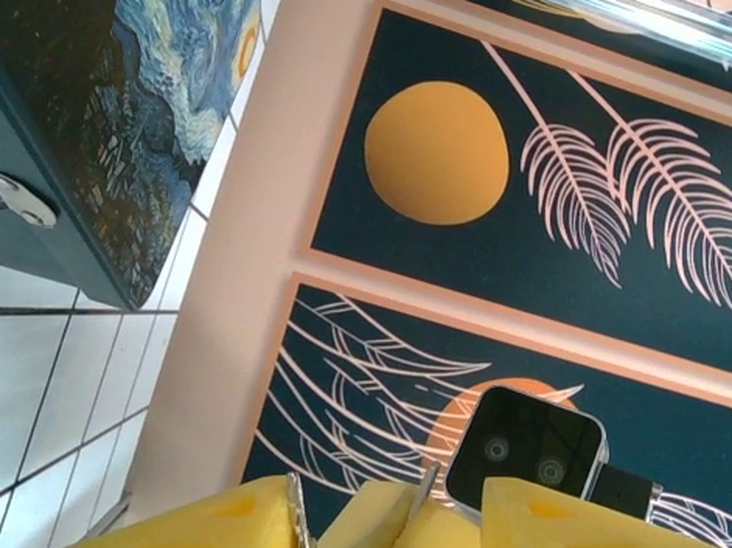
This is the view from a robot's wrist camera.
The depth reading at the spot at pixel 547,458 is 19.2 centimeters.
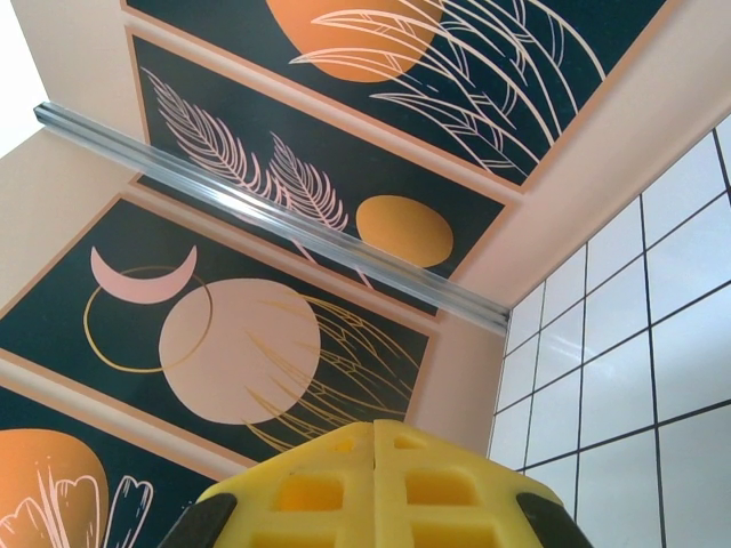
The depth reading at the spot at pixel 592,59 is 48.7 centimeters.
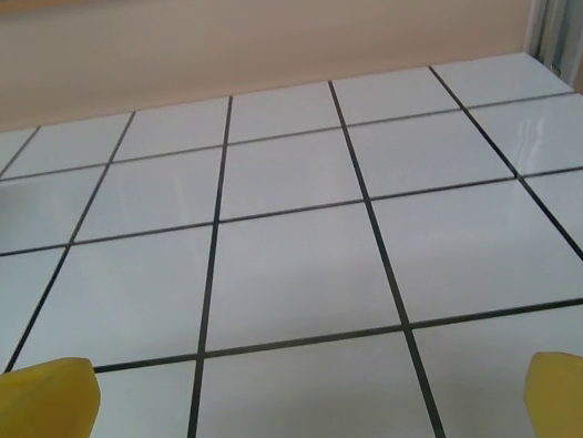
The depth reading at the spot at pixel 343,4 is 42.8 centimeters.
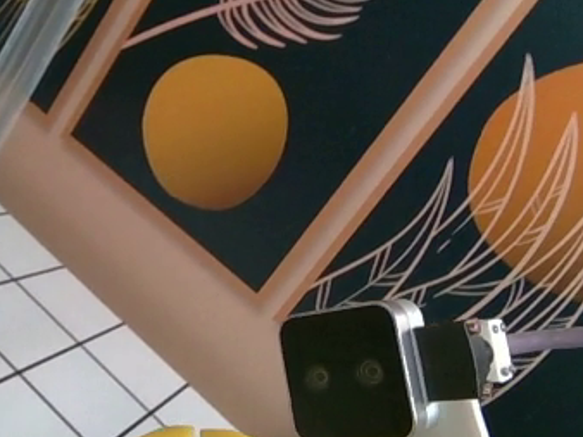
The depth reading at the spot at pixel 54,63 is 82.3 centimeters.
